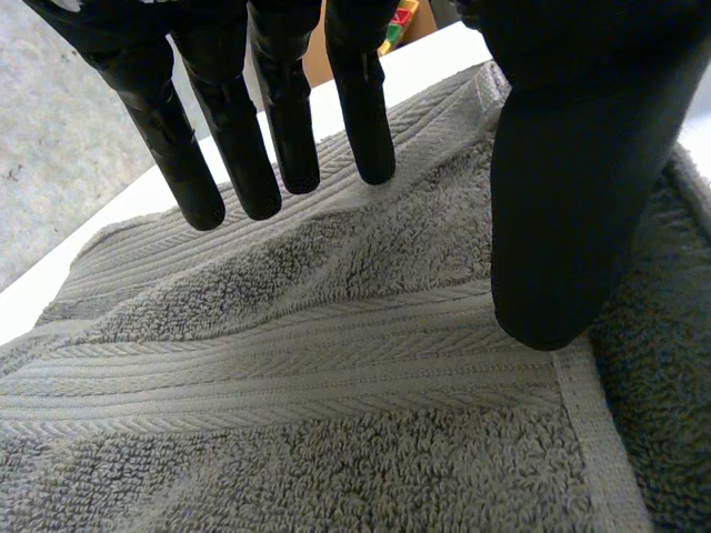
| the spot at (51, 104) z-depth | 26.1 in |
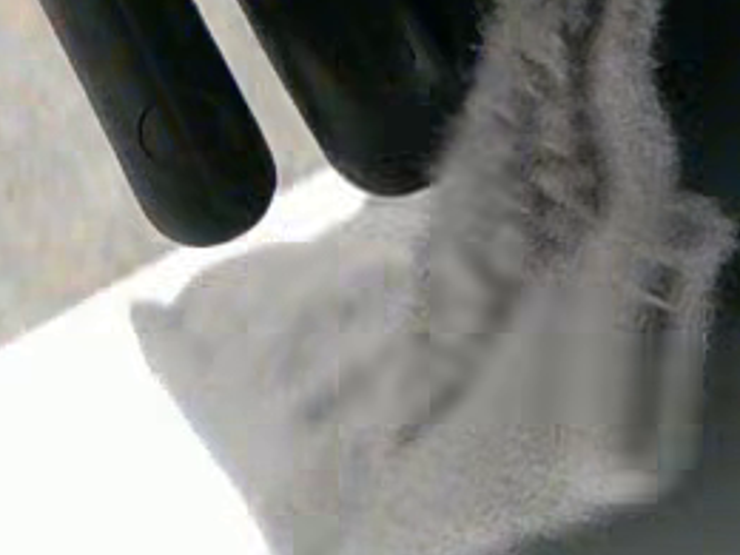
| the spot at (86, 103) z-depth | 22.9 in |
